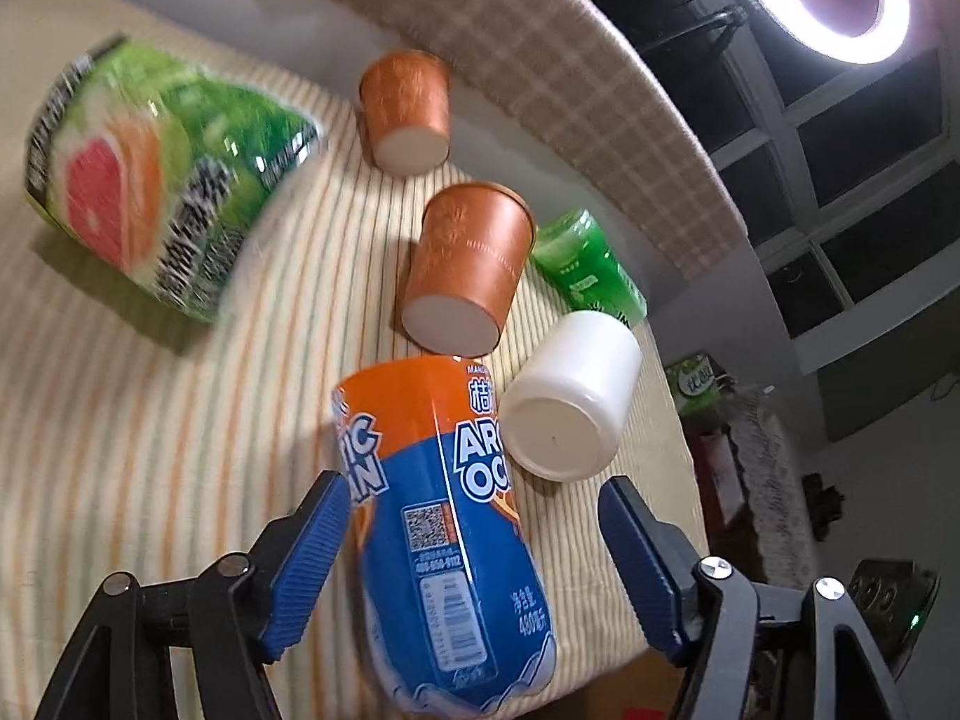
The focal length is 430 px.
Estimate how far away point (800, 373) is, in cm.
96.5
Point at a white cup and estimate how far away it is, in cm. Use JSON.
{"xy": [564, 411], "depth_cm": 21.2}
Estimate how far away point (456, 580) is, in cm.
11.5
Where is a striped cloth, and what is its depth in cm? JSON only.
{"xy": [136, 452], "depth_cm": 11.3}
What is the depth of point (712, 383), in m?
0.780
